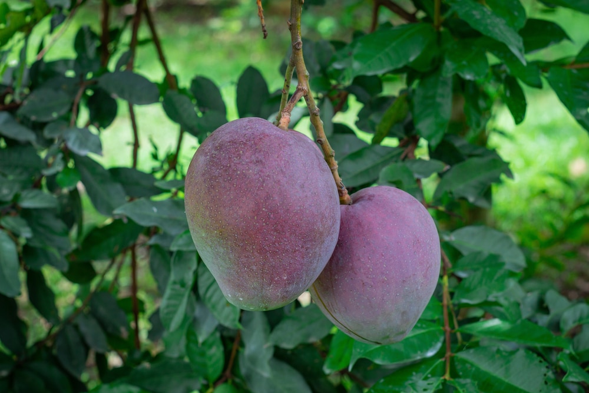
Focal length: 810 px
Prompt: Does the reddish purple mango at [262, 211] measure less than 200 millimetres from side to side? True or false?
Response: True.

Prompt: What's the distance from my viewpoint to the green leaf at [516, 333]?
Response: 633 millimetres.

